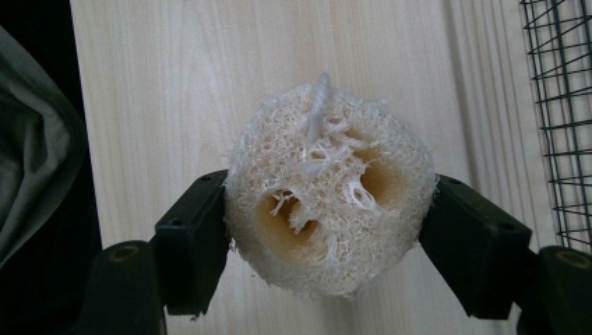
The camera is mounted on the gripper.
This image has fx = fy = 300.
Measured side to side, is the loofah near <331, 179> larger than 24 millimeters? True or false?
true

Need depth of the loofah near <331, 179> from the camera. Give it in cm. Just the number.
7.0

